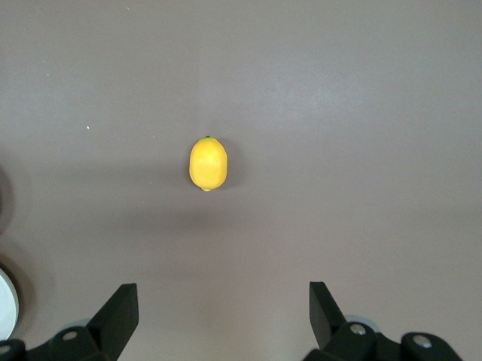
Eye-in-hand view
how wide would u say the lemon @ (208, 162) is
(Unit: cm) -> 6 cm
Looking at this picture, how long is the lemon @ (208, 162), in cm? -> 9 cm
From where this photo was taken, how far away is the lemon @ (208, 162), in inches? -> 18 in
